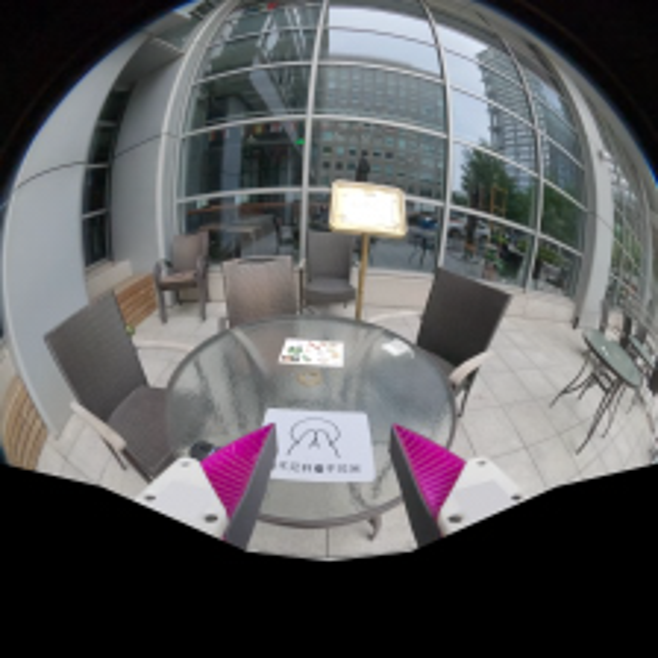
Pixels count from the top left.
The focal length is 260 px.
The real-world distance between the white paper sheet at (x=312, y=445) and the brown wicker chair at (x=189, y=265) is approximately 3.059 meters.
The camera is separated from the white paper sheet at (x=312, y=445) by 0.558 meters.
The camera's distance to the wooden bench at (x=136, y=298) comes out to 2.509 meters.
